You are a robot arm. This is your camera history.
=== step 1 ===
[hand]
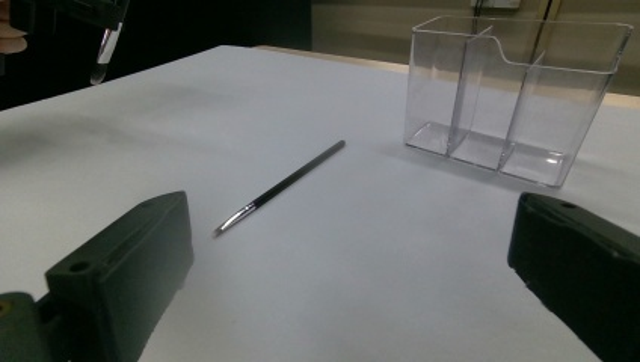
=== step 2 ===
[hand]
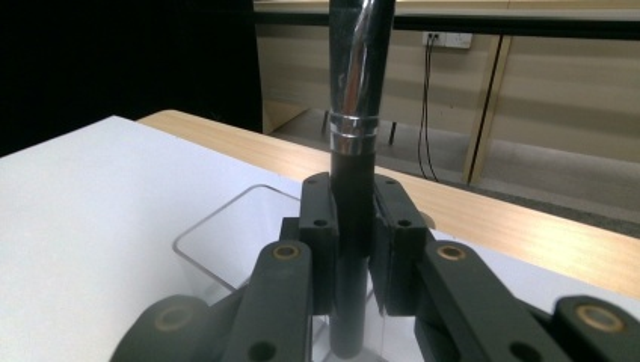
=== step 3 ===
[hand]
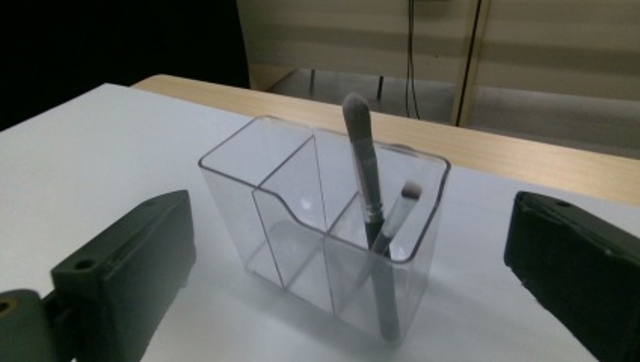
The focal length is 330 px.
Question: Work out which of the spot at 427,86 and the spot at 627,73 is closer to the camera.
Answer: The spot at 627,73 is in front.

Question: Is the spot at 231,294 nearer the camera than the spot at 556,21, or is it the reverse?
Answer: Should be the spot at 231,294.

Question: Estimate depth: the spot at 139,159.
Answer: Somewhere near 38.6 centimeters.

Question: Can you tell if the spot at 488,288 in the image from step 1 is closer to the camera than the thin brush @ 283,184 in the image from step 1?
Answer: yes

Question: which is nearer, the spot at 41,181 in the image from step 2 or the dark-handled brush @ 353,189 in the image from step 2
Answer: The dark-handled brush @ 353,189 in the image from step 2 is closer to the camera.

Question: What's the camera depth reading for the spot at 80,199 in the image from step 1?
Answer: Looks like 27.3 centimeters.

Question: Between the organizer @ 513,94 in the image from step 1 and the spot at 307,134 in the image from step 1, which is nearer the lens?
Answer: Pretty sure it's the organizer @ 513,94 in the image from step 1.

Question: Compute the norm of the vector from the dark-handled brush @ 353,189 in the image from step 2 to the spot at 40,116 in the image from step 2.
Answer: About 93.0 centimeters.

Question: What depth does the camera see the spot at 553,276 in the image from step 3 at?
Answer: 7.3 centimeters from the camera.

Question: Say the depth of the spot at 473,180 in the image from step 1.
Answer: It's 25.4 centimeters away.

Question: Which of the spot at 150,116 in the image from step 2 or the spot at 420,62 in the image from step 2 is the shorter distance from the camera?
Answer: The spot at 150,116 in the image from step 2, it seems.

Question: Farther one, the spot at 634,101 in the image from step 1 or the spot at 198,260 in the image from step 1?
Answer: The spot at 634,101 in the image from step 1 is deeper.

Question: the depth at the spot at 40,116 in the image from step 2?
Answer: It's roughly 74.1 centimeters from the lens.

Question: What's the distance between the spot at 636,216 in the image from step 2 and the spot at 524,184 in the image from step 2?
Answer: It comes to 38.1 centimeters.

